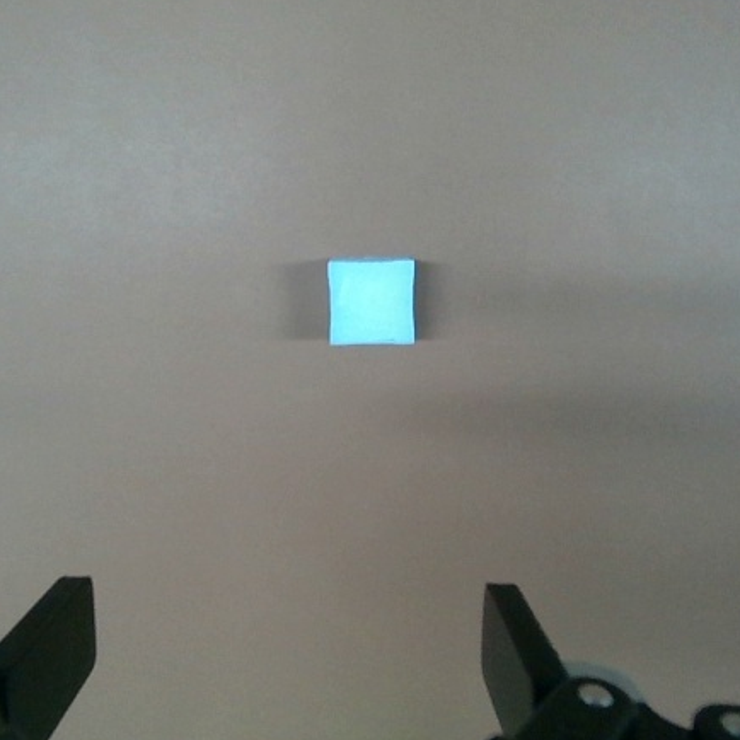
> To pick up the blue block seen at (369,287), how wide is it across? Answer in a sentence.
The blue block seen at (369,287) is roughly 5.8 cm across.
